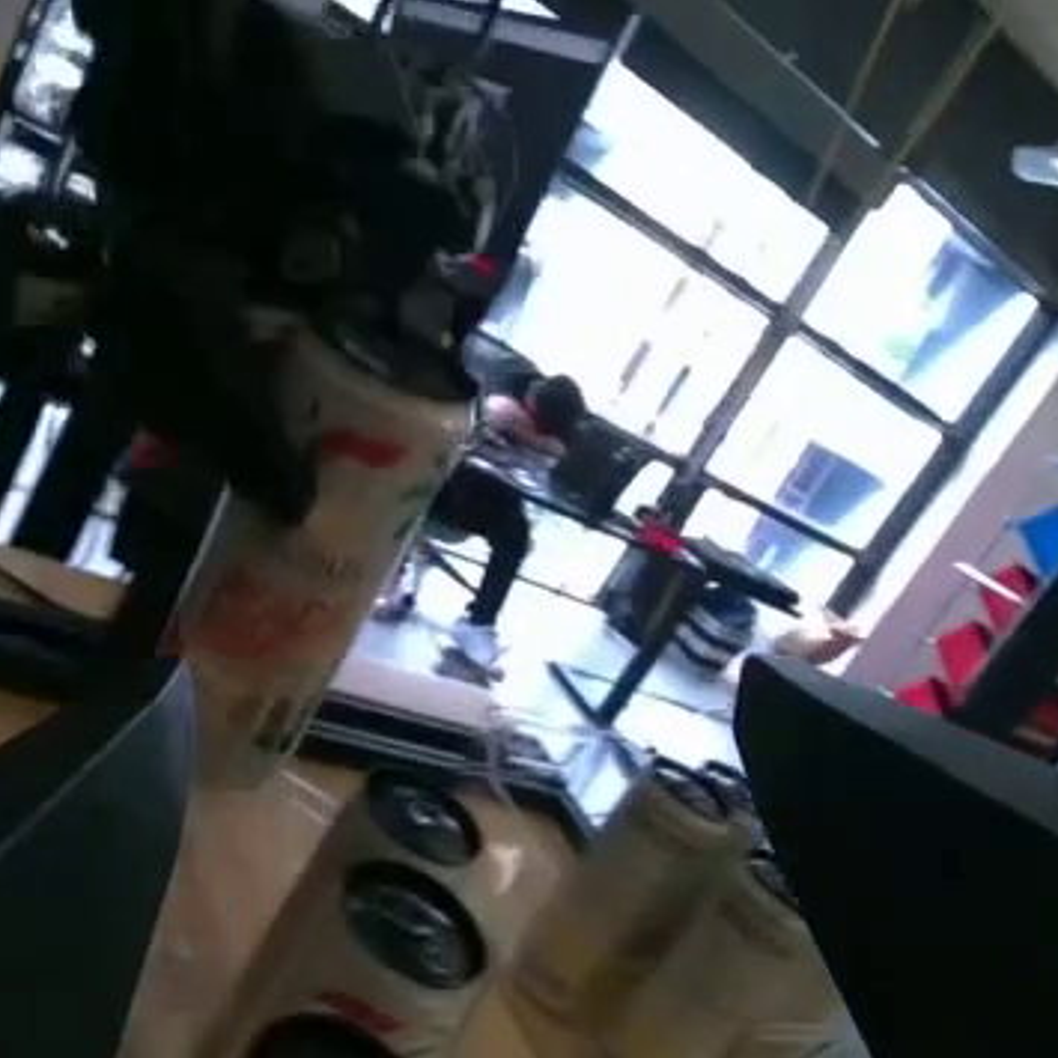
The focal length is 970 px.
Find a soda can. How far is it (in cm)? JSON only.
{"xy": [379, 964], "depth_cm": 29.1}
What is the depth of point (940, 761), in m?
0.077
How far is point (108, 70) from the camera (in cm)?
31.0
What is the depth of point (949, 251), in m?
4.329
